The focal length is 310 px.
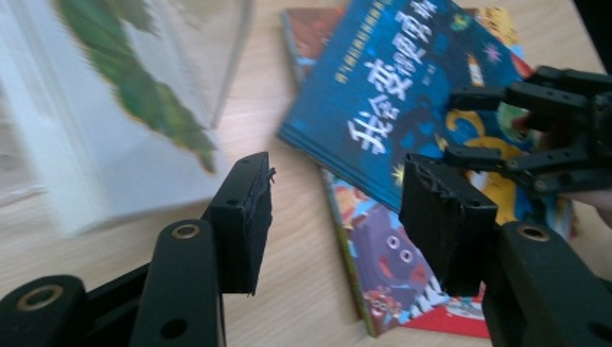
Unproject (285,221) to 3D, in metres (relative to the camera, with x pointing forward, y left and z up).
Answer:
(0.234, 0.014, -0.037)

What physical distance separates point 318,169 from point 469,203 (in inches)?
7.12

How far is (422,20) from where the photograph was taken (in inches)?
11.39

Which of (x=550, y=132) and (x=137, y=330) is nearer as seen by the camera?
(x=137, y=330)

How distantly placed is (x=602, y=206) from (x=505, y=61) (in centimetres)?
16.1

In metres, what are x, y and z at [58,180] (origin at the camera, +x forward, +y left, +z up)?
(0.089, 0.071, -0.002)

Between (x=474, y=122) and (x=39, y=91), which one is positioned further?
(x=474, y=122)

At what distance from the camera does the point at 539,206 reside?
11.50 inches

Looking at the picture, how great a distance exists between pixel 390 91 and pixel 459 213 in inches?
8.04

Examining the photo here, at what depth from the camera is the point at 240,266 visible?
7.8cm

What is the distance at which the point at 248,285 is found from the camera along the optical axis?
0.080 metres

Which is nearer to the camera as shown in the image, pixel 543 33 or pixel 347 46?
pixel 347 46

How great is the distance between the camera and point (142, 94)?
0.143 m

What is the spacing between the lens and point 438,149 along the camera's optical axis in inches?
10.35

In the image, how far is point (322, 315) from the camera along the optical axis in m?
0.230

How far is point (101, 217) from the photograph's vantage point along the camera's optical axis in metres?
0.092

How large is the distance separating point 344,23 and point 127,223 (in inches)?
8.69

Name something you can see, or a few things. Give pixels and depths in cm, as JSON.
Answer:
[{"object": "white book", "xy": [108, 145], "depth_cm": 10.5}, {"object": "blue book", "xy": [404, 80], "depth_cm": 26.7}]
